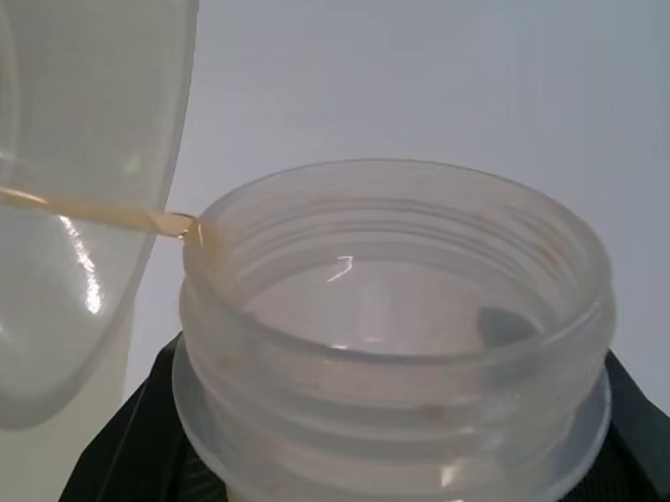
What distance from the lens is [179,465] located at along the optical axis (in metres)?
0.06

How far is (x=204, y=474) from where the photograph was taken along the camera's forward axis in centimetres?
6.6

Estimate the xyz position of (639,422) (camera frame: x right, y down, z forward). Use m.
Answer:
(0.039, 0.022, 0.067)

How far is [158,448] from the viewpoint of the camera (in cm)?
6.3

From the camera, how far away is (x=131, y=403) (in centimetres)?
6.7

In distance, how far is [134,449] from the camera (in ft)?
0.21

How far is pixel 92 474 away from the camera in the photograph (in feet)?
0.20

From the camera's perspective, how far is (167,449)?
6.3 cm

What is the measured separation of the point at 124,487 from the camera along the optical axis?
0.06m

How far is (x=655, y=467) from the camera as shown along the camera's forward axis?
0.205ft
